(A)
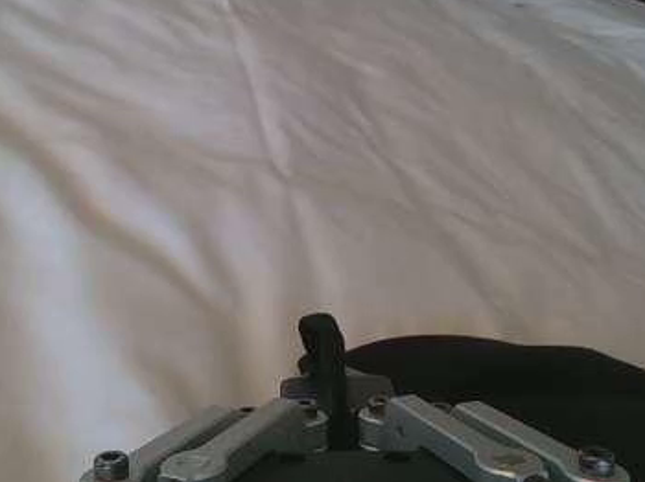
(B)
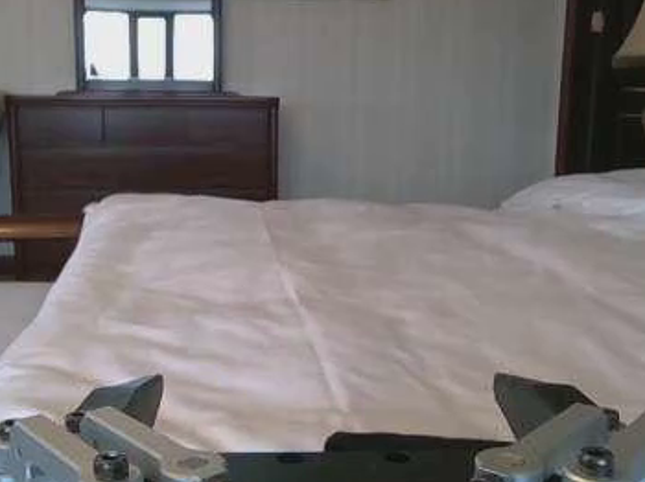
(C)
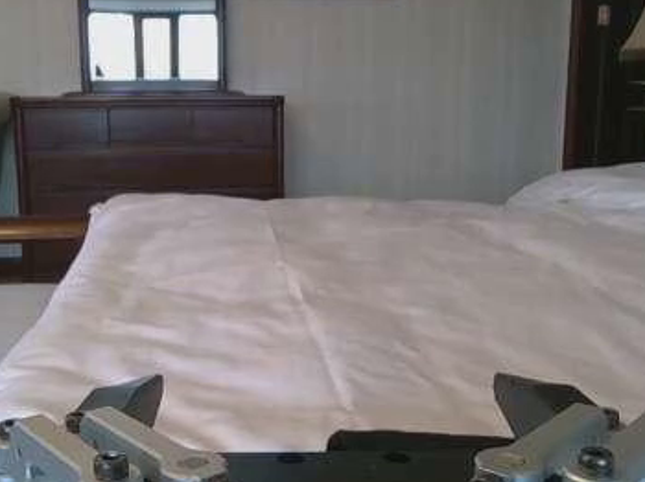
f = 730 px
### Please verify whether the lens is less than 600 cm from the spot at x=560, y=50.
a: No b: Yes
b

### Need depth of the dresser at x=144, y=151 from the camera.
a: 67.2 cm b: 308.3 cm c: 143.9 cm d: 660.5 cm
b

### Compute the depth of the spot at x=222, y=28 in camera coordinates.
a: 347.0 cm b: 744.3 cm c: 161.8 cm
a

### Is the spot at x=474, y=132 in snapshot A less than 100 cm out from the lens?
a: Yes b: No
a

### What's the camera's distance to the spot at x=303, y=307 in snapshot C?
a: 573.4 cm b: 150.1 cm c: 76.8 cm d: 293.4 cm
c

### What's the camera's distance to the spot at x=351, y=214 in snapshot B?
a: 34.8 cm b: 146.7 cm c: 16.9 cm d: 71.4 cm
b

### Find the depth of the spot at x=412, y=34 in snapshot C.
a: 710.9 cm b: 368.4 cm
b

